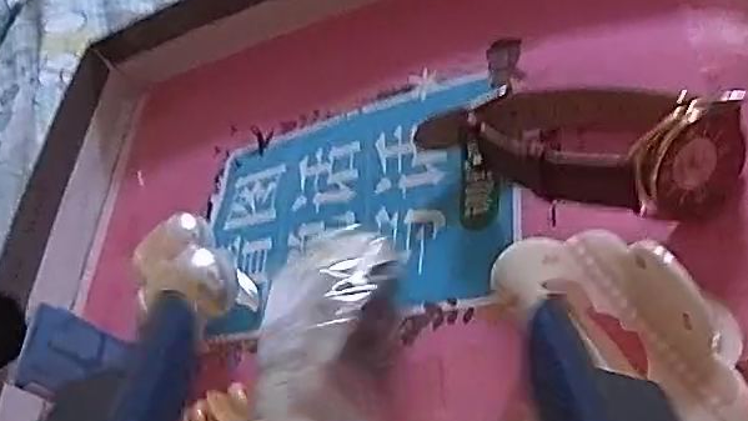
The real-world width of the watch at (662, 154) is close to 33 millimeters.
